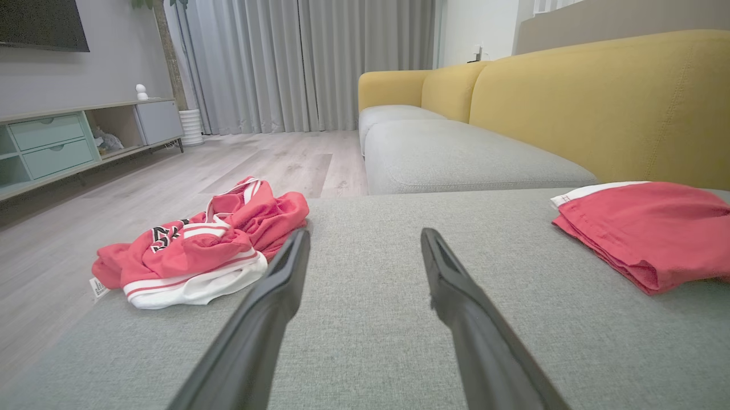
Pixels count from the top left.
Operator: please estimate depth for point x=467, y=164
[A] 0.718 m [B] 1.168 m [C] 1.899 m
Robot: A
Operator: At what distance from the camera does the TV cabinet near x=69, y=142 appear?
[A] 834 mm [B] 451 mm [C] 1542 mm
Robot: C
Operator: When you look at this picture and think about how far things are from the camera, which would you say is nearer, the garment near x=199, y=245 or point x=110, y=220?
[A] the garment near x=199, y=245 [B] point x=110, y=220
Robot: A
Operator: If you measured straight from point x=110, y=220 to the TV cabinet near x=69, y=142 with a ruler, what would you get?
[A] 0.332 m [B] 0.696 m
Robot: B
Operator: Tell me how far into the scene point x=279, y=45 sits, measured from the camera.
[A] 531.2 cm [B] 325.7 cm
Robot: B
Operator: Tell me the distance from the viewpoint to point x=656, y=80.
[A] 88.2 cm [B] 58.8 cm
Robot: B
